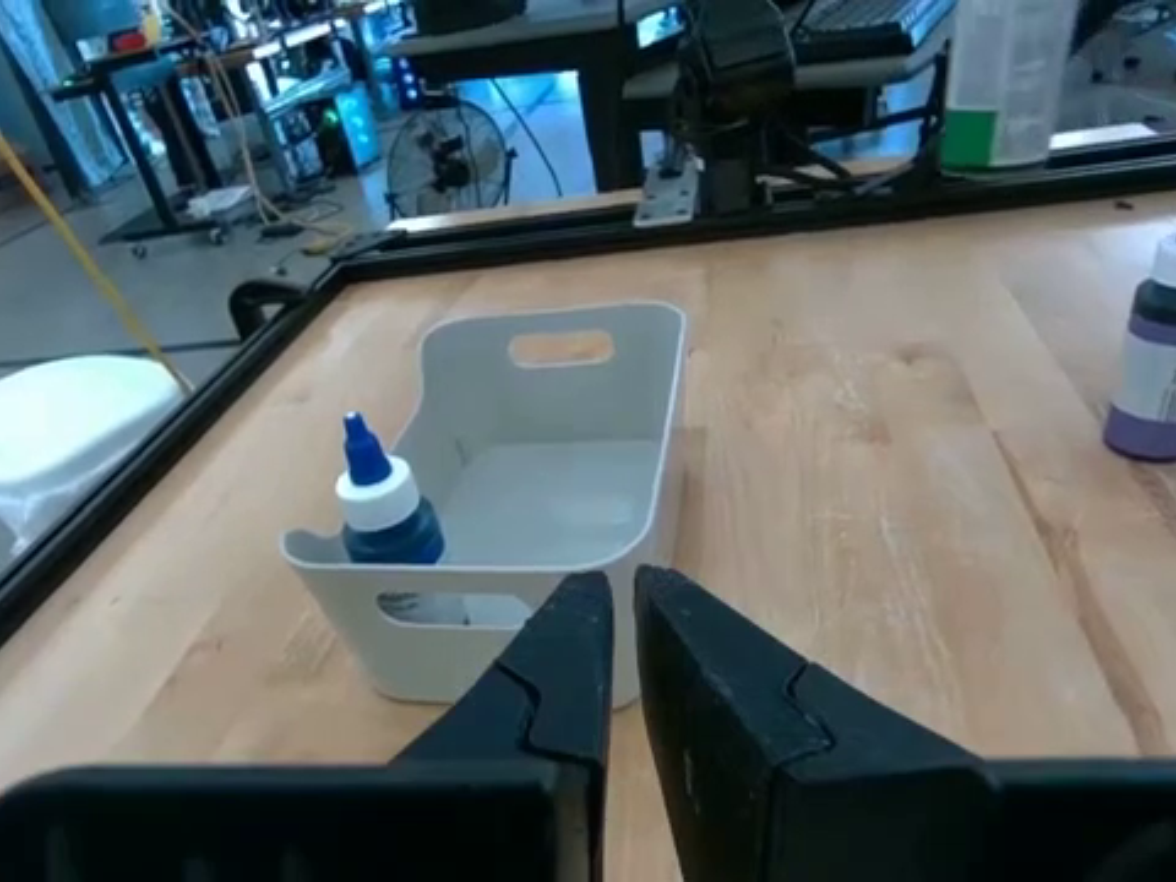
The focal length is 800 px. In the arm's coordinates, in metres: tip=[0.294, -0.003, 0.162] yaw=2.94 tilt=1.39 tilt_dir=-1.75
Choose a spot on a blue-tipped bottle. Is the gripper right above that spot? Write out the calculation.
Blue-tipped bottle: pixel (378, 510)
Spot straight below the gripper: below the image
Gap right in the image: about -0.079 m
Gap up in the image: about 0.143 m
Image right, in the arm's axes = (cos(yaw), sin(yaw)) = (cos(2.94), sin(2.94)) = (-0.980, 0.200)
Image up, in the arm's axes = (-sin(yaw), cos(yaw)) = (-0.200, -0.980)
Move = gap right * image right + gap up * image up = -0.079 * (-0.980, 0.200) + 0.143 * (-0.200, -0.980) = (0.049, -0.156) m
Goal = tip + move = (0.294, -0.003) + (0.049, -0.156) = (0.343, -0.159) m
Length of the move = sqrt(0.049^2 + (-0.156)^2) = 0.164 m
Lined up (within 0.02 m)? 0.164 >= 0.02, so no
